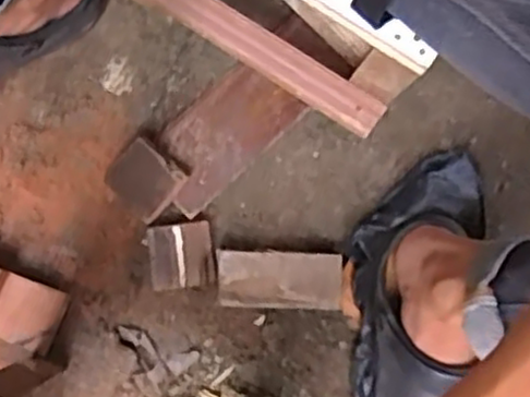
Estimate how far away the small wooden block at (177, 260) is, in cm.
74.5
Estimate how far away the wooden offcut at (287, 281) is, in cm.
73.8
